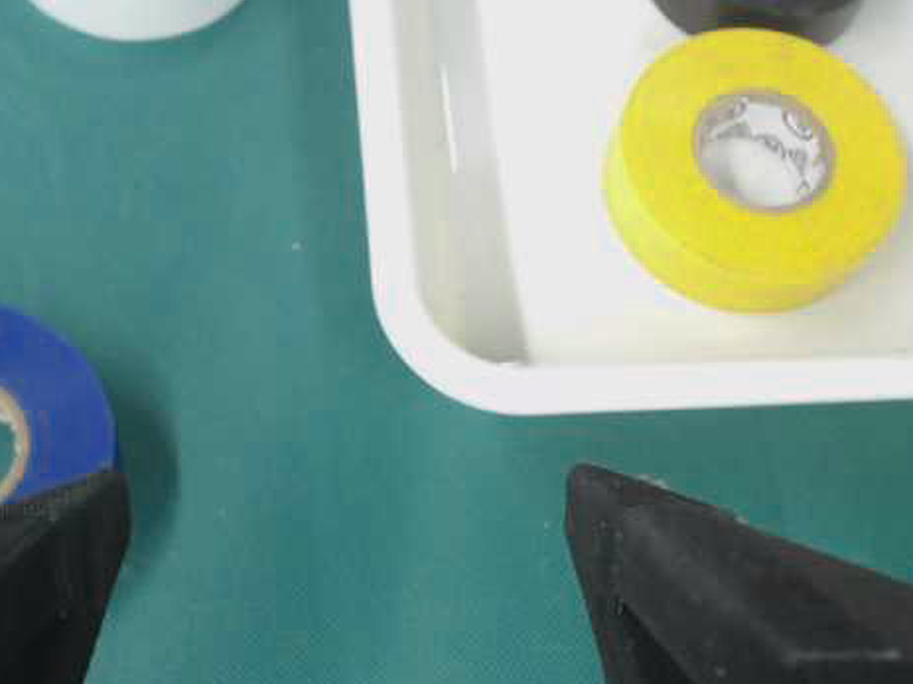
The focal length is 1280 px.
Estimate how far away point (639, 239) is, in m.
0.329
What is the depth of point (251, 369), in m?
0.318
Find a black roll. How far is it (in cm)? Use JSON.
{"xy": [811, 2], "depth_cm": 34.5}
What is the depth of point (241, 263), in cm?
32.8
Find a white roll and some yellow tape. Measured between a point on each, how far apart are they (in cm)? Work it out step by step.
White roll: pixel (105, 2), depth ≈ 33.9 cm
Yellow tape: pixel (732, 255), depth ≈ 31.6 cm
Difference across the image ≈ 17.5 cm
Depth difference = 33.9 − 31.6 = 2.3 cm
Total distance = √(difference across the image² + depth difference²) = √(17.5² + 2.3²) = 17.7 cm
